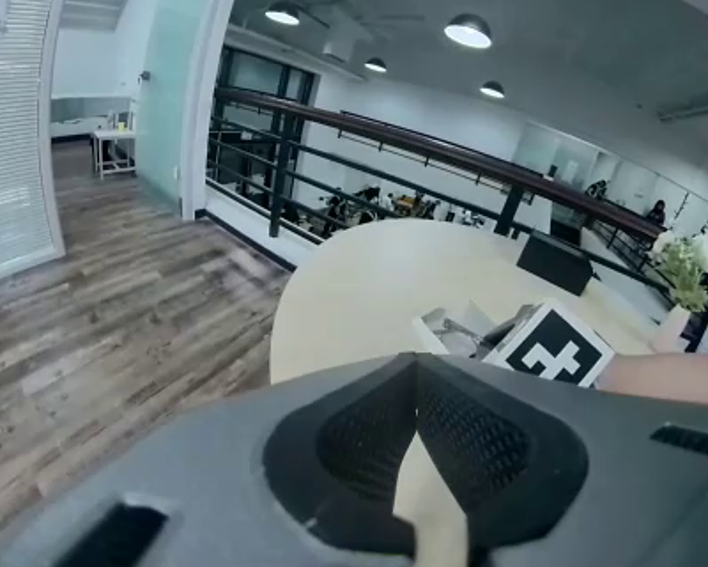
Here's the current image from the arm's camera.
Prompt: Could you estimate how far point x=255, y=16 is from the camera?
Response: It's 2.60 meters away.

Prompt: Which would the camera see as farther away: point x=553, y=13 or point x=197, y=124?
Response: Point x=553, y=13 lies farther out.

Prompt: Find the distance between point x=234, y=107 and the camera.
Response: Close to 3.98 meters.

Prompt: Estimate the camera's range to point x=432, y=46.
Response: The depth is 3.76 meters.

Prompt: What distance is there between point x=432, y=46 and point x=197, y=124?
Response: About 4.94 meters, straight-line.

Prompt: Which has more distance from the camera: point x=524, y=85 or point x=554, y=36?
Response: Point x=524, y=85, I'd say.

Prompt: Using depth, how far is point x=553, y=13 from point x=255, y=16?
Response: 4.11 meters

